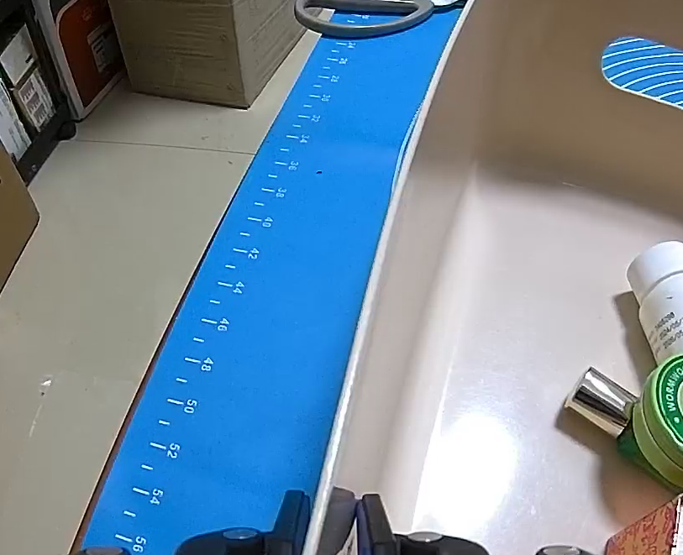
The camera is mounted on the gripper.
point (544,397) distance from lens - 25 cm.
point (511,180) distance from lens - 32 cm.
nearer of point (525,520) and point (503,375) - Point (525,520).
camera range to point (649,385) - 20 cm.
point (84,200) depth value - 95 cm.
point-to-point distance point (503,375)–point (84,200) - 87 cm.
depth at point (134,358) - 78 cm.
